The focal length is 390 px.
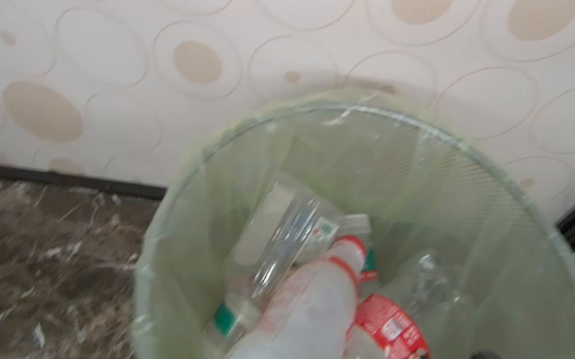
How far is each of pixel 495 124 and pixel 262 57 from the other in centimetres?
28.6

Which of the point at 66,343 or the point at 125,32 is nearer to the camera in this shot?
the point at 125,32

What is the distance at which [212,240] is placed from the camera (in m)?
0.297

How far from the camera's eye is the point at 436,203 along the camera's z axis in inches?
12.52

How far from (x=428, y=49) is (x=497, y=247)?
20.4 centimetres

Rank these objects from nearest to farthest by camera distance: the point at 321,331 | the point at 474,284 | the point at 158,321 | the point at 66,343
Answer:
the point at 158,321 < the point at 321,331 < the point at 474,284 < the point at 66,343

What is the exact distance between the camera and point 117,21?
407mm

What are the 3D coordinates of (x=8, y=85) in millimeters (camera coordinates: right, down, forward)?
(-365, -116, 492)

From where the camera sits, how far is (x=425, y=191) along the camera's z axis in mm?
319

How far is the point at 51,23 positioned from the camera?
0.418m

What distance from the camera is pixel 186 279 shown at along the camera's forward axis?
0.263 m

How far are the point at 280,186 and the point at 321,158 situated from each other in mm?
42

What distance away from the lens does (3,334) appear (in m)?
0.451

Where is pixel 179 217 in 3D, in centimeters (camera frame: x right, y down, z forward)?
(-6.6, 2.1, 23.7)

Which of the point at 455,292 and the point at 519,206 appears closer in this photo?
the point at 519,206

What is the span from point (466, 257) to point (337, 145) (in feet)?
0.434

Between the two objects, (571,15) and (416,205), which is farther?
(571,15)

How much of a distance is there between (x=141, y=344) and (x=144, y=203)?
0.405 meters

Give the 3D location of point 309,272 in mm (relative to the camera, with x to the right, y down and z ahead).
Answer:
(14, 57, 261)

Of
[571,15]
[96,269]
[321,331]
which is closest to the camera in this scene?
[321,331]

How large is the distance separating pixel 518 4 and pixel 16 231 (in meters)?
0.646

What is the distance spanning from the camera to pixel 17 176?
0.574m

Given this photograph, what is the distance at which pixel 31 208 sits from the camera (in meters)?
0.545
